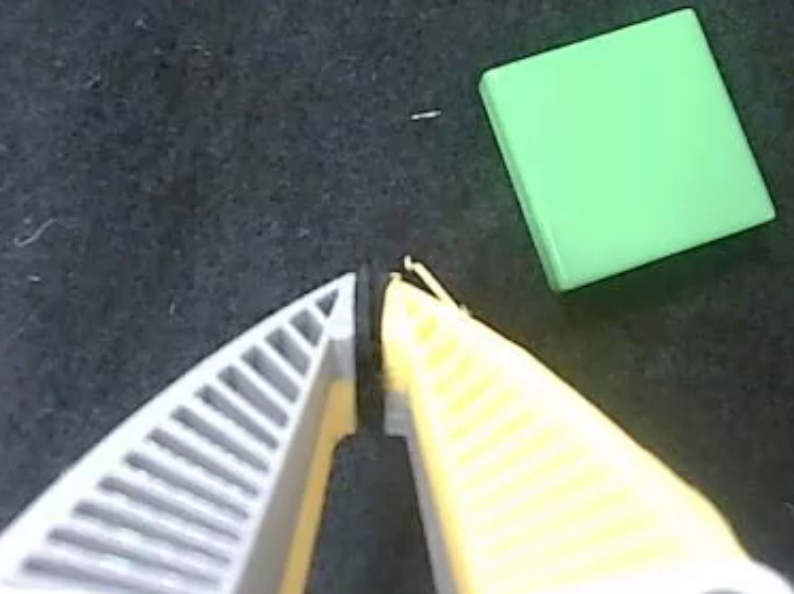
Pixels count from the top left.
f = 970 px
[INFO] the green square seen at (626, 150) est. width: 35 mm
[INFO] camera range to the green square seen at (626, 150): 145 mm
